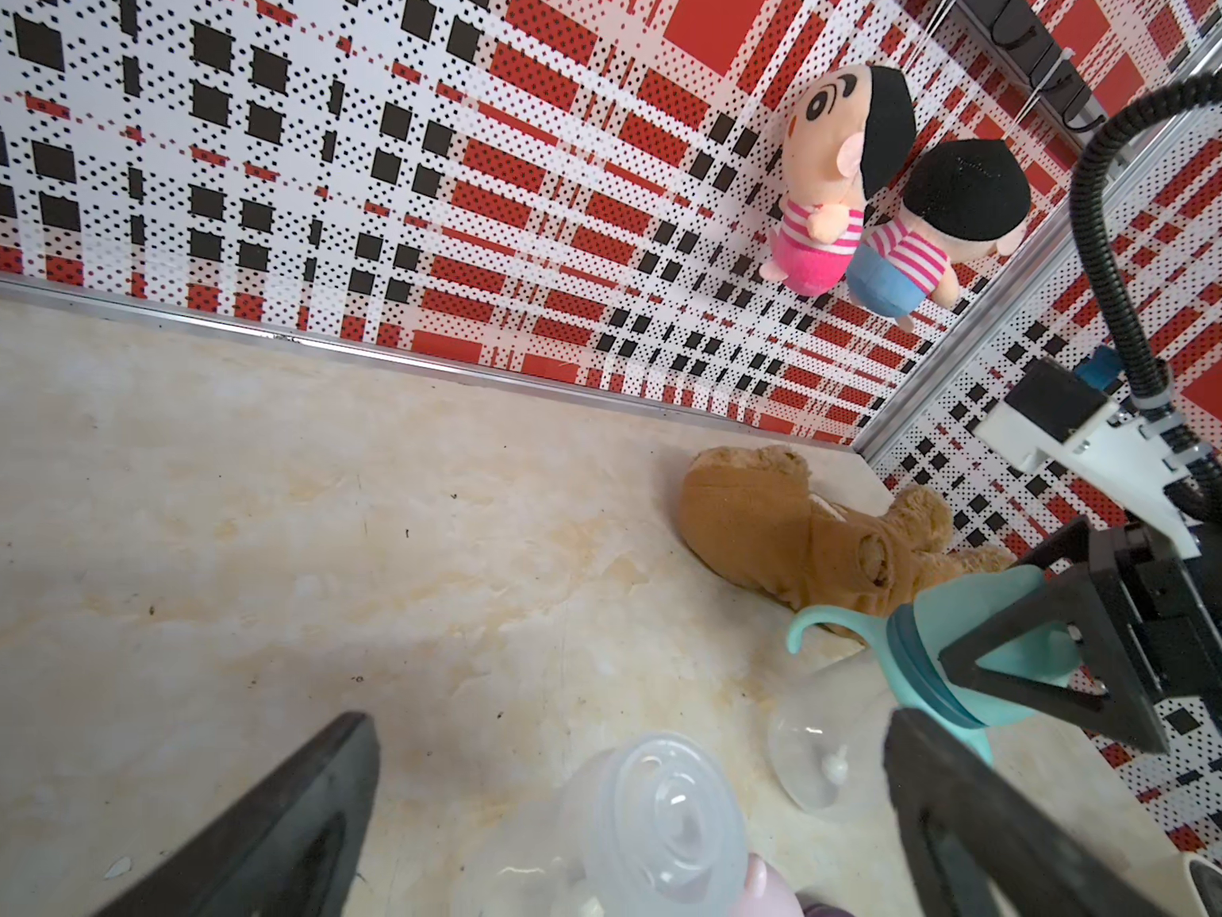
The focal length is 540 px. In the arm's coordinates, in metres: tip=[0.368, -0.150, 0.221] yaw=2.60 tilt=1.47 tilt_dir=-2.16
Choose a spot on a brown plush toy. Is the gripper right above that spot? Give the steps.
Brown plush toy: pixel (790, 534)
Going straight down, the gripper lands: below the picture
Error right in the picture ≈ 0.208 m
Error up in the picture ≈ 0.267 m
Picture right, in the arm's axes = (cos(yaw), sin(yaw)) = (cos(2.60), sin(2.60)) = (-0.857, 0.516)
Picture up, in the arm's axes = (-sin(yaw), cos(yaw)) = (-0.516, -0.857)
Move = error right × picture right + error up × picture up = 0.208 × (-0.857, 0.516) + 0.267 × (-0.516, -0.857) = (-0.316, -0.121) m
Target = tip + move = (0.368, -0.150) + (-0.316, -0.121) = (0.052, -0.271) m
Distance to move = √((-0.316)² + (-0.121)²) = 0.338 m
Lined up (within 0.02 m)? 0.338 ≥ 0.02, so no
